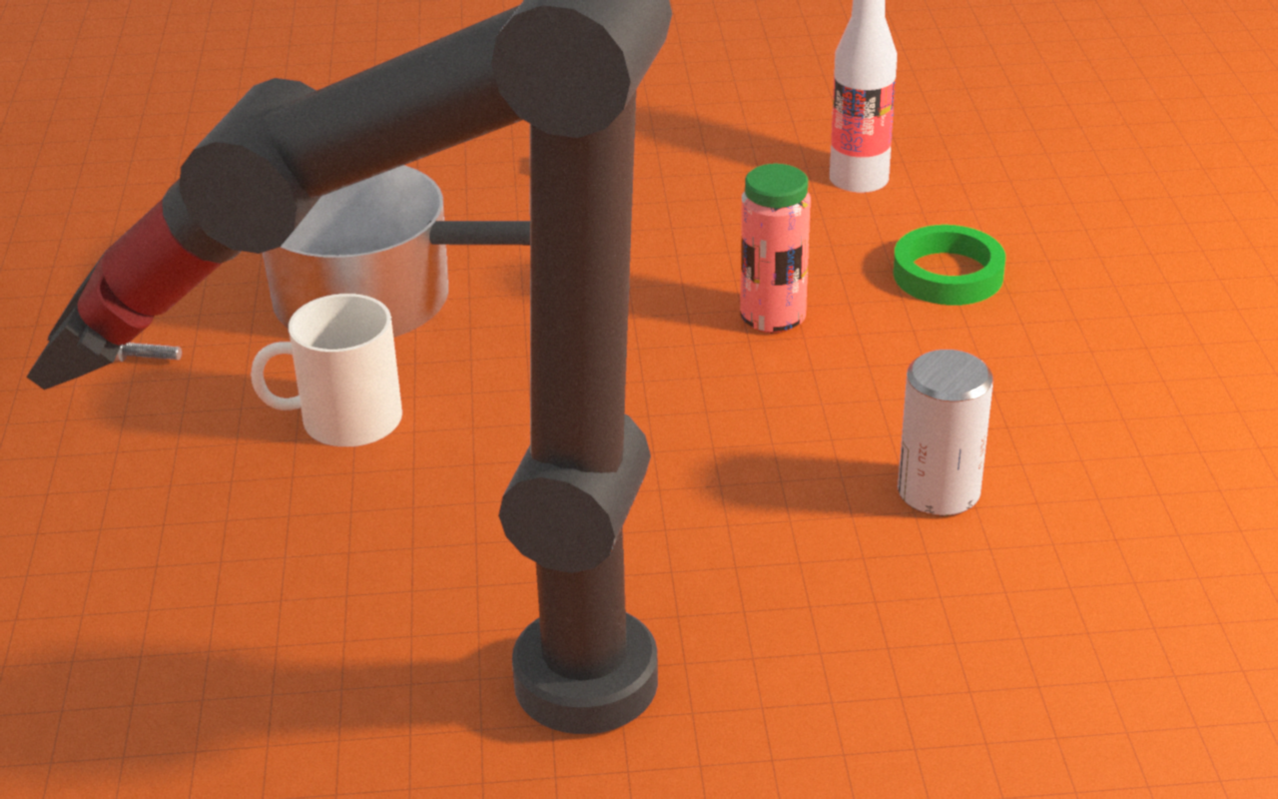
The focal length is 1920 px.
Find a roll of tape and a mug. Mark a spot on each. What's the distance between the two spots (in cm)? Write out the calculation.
Roll of tape: pixel (949, 285), depth ≈ 175.4 cm
Mug: pixel (341, 379), depth ≈ 157.4 cm
Difference across the image ≈ 53.5 cm
Depth difference = 175.4 − 157.4 = 18.0 cm
Straight-line distance = √(difference across the image² + depth difference²) = √(53.5² + 18.0²) = 56.4 cm
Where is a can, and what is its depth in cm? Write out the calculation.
Position in the image: (945, 431)
Edges: (937, 515), (952, 349)
Apparent size = √((952 − 937)² + (515 − 349)²) = 167 px
True size ≈ 13.4 cm
Depth = focal length × true size / apparent size = 1920 × 13.4 / 167 = 154.1 cm
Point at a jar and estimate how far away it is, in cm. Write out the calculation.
Position in the image: (774, 248)
Edges: (771, 331), (777, 164)
Apparent size = √((777 − 771)² + (331 − 164)²) = 167 px
True size ≈ 15.3 cm
Depth = focal length × true size / apparent size = 1920 × 15.3 / 167 = 175.9 cm
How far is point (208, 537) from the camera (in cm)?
152.6
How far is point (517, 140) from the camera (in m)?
2.031
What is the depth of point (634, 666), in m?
1.352
